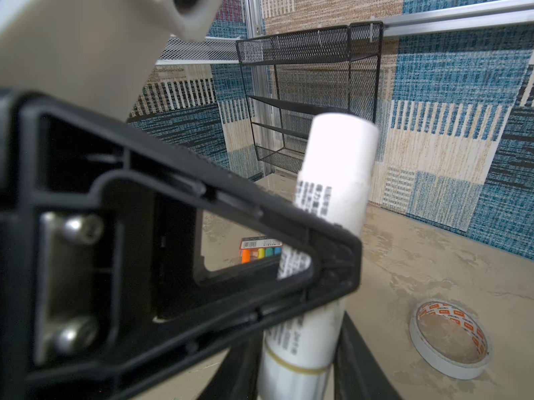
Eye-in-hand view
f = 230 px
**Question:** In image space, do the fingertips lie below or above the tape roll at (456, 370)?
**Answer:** Above.

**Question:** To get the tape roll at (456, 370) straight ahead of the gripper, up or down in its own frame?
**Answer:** Down.

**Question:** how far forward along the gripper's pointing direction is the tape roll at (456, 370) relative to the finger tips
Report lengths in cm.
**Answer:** 9.0 cm.

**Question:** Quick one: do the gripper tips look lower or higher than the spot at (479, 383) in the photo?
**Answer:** Higher.

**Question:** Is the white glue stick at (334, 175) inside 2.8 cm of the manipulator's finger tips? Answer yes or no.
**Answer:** No.

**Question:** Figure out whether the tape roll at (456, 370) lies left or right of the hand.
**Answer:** Right.

